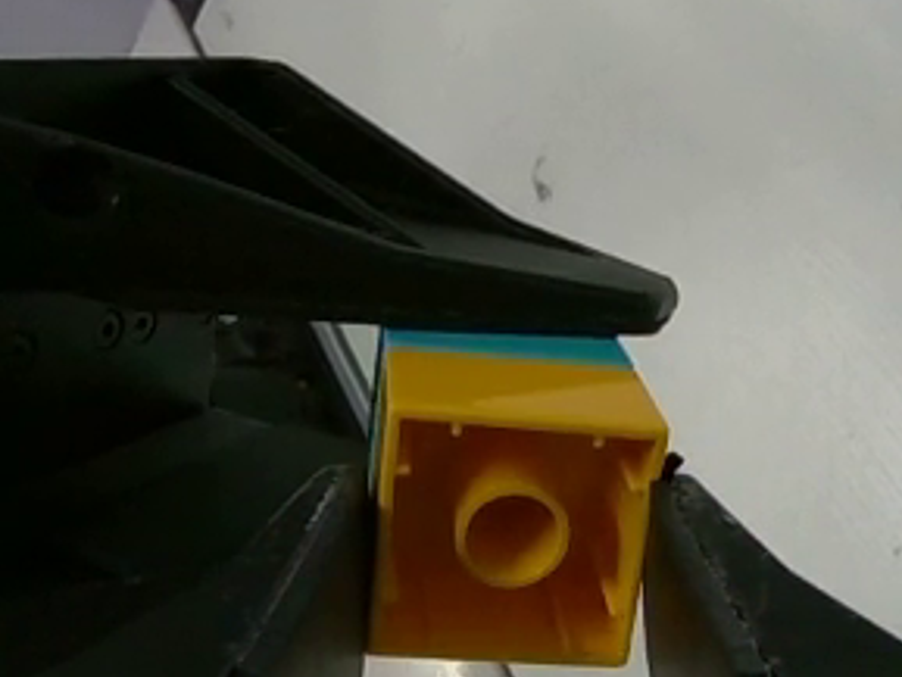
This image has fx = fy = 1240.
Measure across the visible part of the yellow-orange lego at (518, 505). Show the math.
True span: about 4.0 cm
Endpoints: (513, 658), (524, 337)
Apparent span = sqrt((524 - 513)^2 + (658 - 337)^2) = 321 px
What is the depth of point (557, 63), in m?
0.475
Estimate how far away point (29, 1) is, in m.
0.698
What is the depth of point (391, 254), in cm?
15.5
